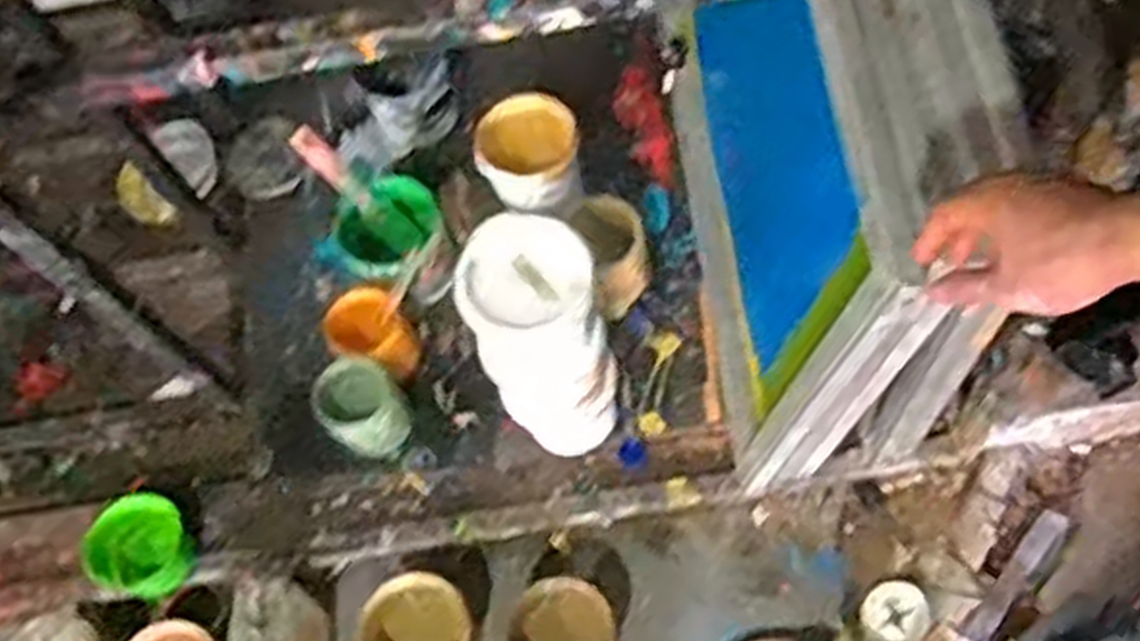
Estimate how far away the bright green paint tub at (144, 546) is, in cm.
138.8
